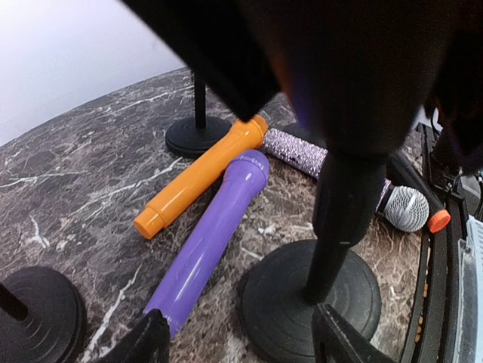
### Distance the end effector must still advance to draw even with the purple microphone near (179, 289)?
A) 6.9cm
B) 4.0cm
A

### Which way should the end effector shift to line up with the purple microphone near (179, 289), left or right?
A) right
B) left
B

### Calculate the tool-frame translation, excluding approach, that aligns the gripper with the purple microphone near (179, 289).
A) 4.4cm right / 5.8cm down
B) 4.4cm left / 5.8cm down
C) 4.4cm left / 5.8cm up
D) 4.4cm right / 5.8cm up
B

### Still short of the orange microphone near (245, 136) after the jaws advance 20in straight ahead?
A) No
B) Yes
A

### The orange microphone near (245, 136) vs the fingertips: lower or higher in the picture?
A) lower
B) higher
B

